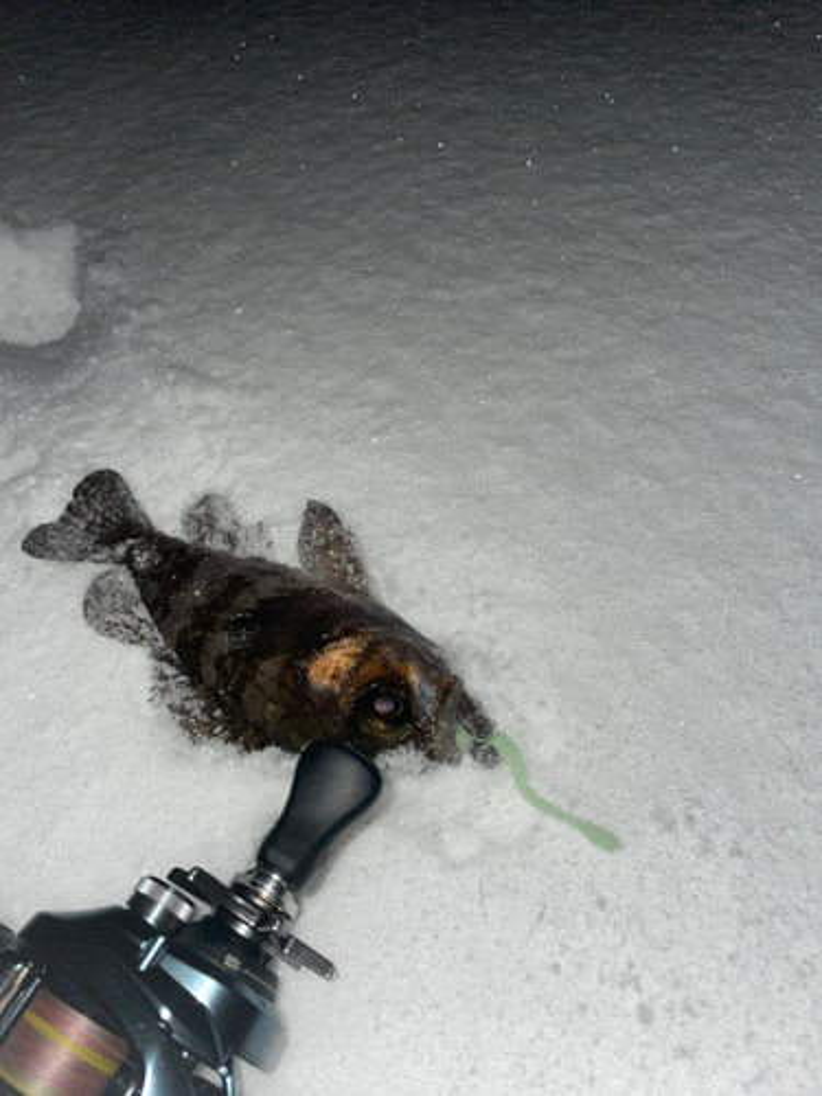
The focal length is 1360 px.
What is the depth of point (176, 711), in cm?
43.9
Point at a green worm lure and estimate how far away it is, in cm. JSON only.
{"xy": [538, 801], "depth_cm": 41.7}
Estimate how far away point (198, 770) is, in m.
0.427
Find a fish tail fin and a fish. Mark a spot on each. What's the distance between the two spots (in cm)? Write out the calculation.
Fish tail fin: pixel (90, 522), depth ≈ 46.4 cm
Fish: pixel (264, 628), depth ≈ 45.5 cm
Offset across the image ≈ 6.9 cm
Depth offset = 46.4 - 45.5 = 0.9 cm
Distance = √(offset across the image² + depth offset²) = √(6.9² + 0.9²) = 7.0 cm
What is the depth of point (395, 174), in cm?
58.6
